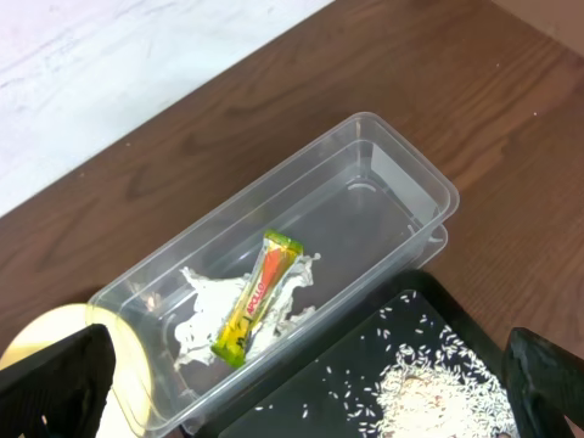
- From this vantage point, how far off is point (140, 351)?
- 38.1cm.
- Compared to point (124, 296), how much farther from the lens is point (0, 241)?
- I'd say 15.5cm.
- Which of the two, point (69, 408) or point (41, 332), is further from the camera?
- Point (41, 332) is further.
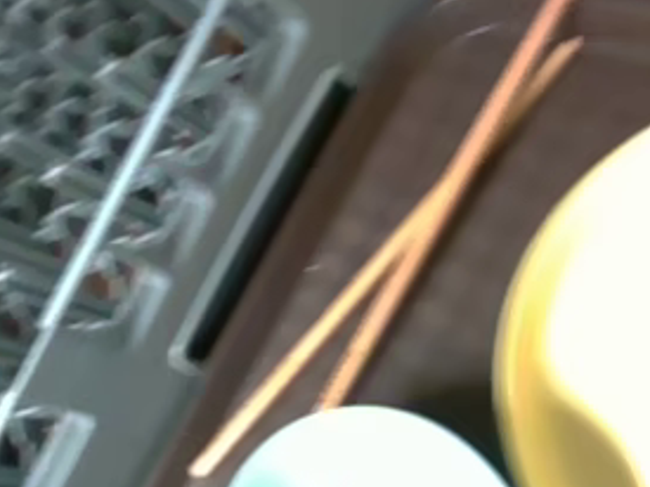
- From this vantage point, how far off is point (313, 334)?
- 33.2cm.
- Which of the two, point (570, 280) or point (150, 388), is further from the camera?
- Point (150, 388) is further.
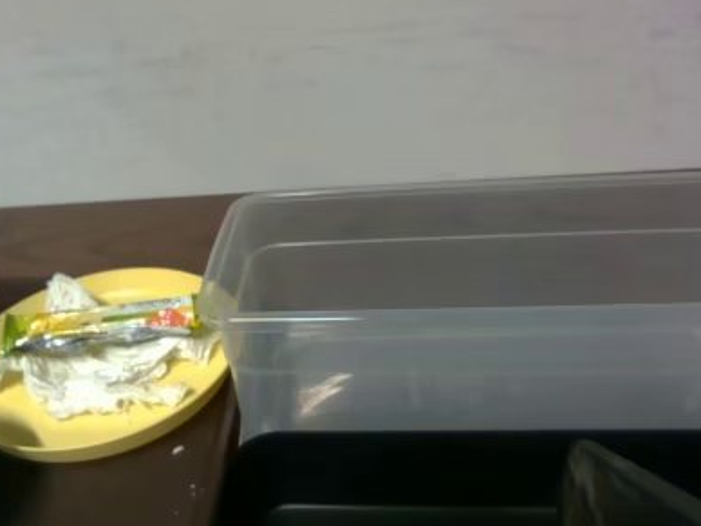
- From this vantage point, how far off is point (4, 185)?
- 59.7cm.
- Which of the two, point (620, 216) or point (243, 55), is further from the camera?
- Point (243, 55) is further.
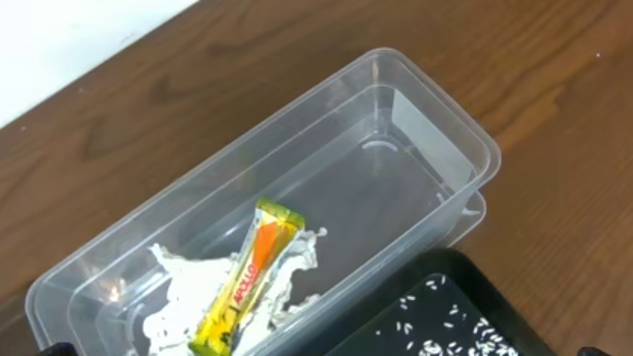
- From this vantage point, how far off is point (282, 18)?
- 54.6cm.
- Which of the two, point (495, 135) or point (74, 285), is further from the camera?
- Point (495, 135) is further.
